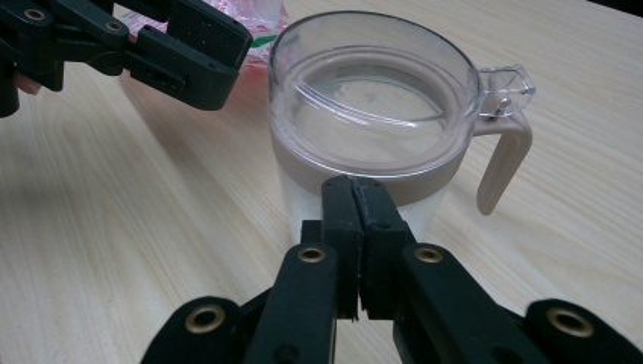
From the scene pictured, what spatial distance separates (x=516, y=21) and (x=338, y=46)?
0.342 m

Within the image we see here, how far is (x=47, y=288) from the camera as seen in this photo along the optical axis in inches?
7.06

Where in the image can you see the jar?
(372, 106)

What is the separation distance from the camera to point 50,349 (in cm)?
16.0

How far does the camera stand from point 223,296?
17.6 cm

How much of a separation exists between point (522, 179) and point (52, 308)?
29.0 centimetres

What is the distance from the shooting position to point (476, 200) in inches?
7.88

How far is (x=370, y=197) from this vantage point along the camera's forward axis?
89 millimetres

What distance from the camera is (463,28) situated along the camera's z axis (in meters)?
0.348

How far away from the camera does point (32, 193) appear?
0.721 feet

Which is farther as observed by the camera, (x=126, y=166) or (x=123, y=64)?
(x=126, y=166)

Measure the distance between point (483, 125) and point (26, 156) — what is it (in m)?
0.301

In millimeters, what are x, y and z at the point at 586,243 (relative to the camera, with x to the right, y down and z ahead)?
(155, 36, 191)

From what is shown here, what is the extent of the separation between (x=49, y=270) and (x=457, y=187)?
0.824 ft

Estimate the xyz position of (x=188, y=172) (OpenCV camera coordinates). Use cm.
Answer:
(-9.2, -0.7, 23.0)

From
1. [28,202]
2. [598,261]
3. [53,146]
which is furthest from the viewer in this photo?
[53,146]

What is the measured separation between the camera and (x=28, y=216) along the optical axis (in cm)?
20.9

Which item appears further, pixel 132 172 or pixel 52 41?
pixel 132 172
